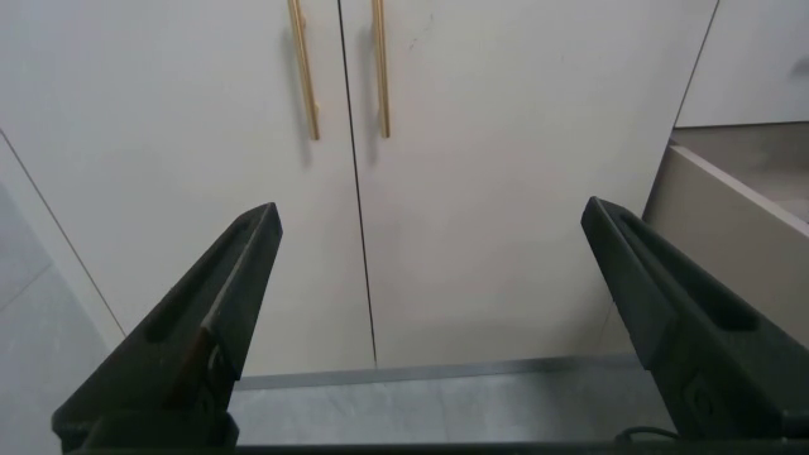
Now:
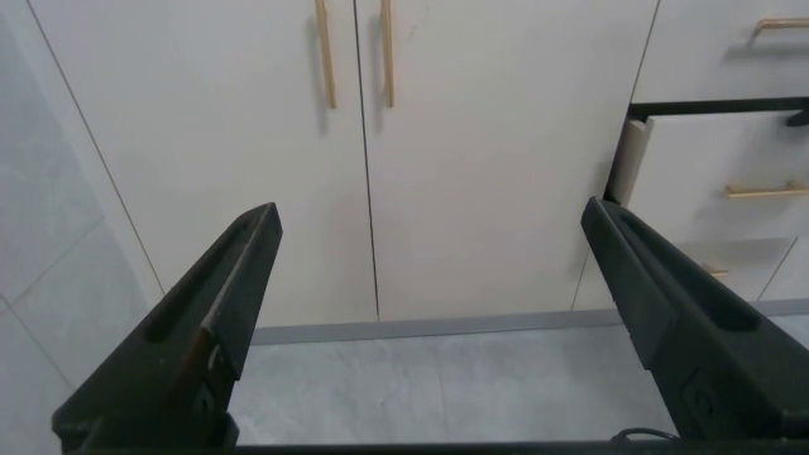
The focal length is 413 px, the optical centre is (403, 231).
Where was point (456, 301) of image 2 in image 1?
[465, 346]
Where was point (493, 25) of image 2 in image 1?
[512, 38]
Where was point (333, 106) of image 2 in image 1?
[316, 136]
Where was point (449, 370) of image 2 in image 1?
[456, 420]
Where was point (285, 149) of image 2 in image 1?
[261, 186]
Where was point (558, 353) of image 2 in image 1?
[578, 399]
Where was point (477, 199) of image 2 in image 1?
[489, 238]
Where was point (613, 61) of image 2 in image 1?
[658, 79]
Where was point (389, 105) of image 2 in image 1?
[385, 135]
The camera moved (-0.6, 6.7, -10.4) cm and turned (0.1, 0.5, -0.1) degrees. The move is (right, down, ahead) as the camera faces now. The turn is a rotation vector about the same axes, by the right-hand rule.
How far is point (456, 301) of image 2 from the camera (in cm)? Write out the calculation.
Match in image 1: (465, 346)
Lens distortion: small
Corrected for the turn = (465, 346) rotated by (-0.1, -0.5, 0.1) degrees = (461, 347)
Disparity in y = 347 - 301 = 46 px
Pixels from centre = 347 - 231 = 116 px
Depth = (focal length * move down - pixels from centre * move ahead) / disparity = (413 * 6.7 - 116 * (-10.4)) / 46 = (2767.1 - (-1206.4)) / 46 = 3973.5 / 46 = 86.4 cm
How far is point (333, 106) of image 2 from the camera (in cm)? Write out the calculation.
Match in image 1: (316, 136)
Lens distortion: small
Corrected for the turn = (316, 136) rotated by (-0.1, -0.5, 0.1) degrees = (312, 136)
Disparity in y = 136 - 106 = 30 px
Pixels from centre = 136 - 231 = -95 px
Depth = (focal length * move down - pixels from centre * move ahead) / disparity = (413 * 6.7 - (-95) * (-10.4)) / 30 = (2767.1 - 988) / 30 = 1779.1 / 30 = 59.3 cm
